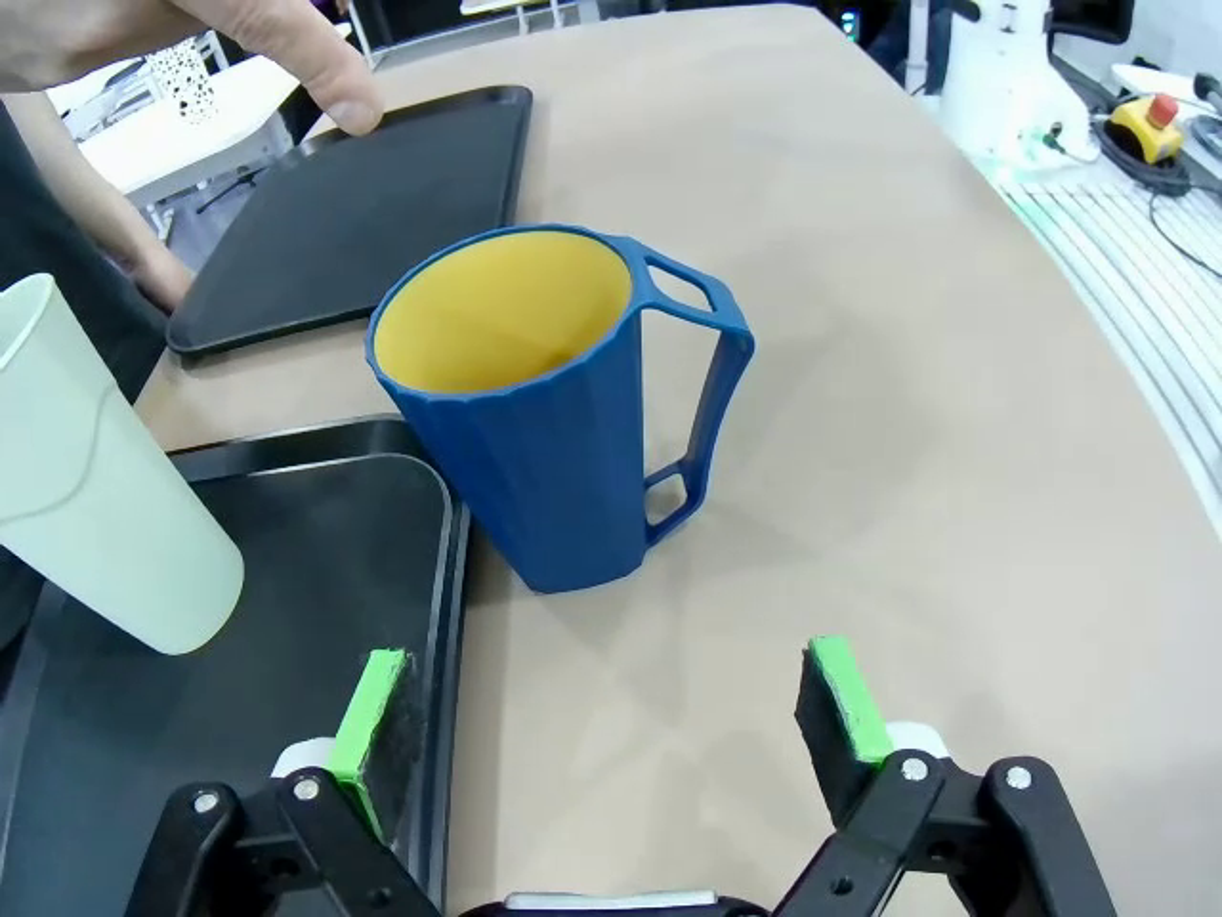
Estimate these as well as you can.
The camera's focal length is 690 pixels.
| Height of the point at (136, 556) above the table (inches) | 2.7 |
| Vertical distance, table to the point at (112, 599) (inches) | 2.3 |
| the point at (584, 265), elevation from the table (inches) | 4.2 |
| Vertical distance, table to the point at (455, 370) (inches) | 3.2 |
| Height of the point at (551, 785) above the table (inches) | 0.0 |
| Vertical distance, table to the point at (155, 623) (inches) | 1.3 |
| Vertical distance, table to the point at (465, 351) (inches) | 3.3 |
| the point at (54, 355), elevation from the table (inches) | 5.8 |
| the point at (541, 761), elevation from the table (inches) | 0.0 |
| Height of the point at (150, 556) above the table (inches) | 2.5 |
